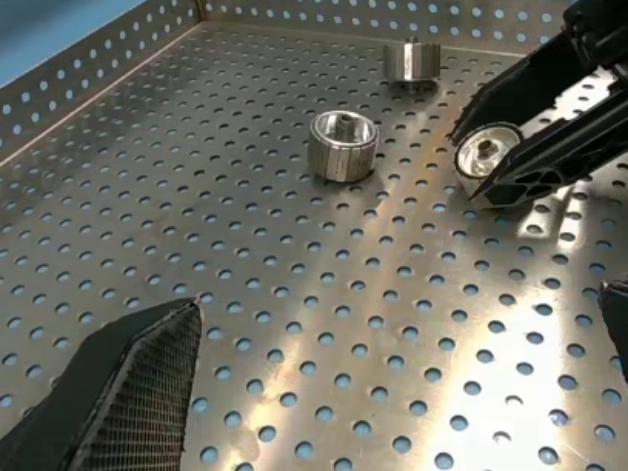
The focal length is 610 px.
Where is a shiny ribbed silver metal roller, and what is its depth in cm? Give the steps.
Location: (344, 139)
Opposite edges: (308, 146), (376, 146)
Apparent size = 376 - 308 = 68 px
Real size: about 3.7 cm
Distance = focal length * real size / apparent size = 610 * 3.7 / 68 = 33.2 cm
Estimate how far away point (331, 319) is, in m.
0.266
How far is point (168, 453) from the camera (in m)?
0.085
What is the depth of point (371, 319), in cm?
26.5
